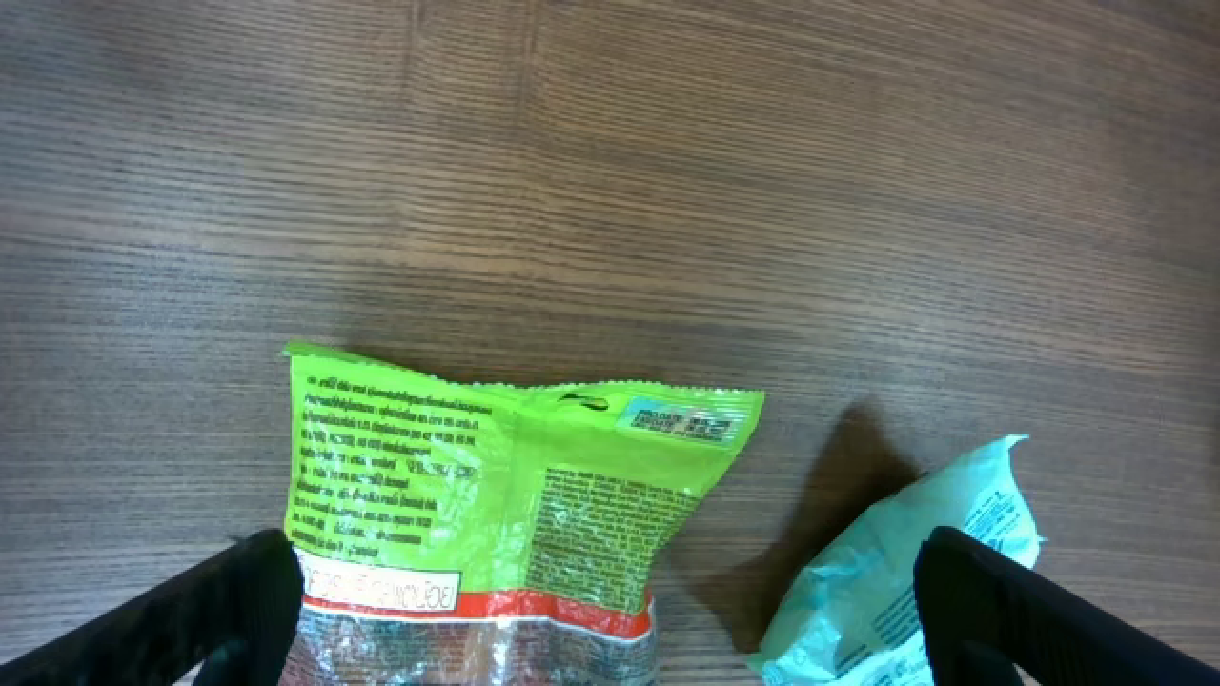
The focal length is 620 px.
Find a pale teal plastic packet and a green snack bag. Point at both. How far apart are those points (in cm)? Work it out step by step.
Pale teal plastic packet: at (845, 637), depth ≈ 21.3 cm
Green snack bag: at (492, 498), depth ≈ 17.9 cm
Gap across the image ≈ 12.9 cm
Depth gap = 21.3 - 17.9 = 3.4 cm
Total distance = √(gap across the image² + depth gap²) = √(12.9² + 3.4²) = 13.3 cm
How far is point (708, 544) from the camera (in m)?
0.232
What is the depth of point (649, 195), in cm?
21.8
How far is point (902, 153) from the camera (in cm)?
24.3
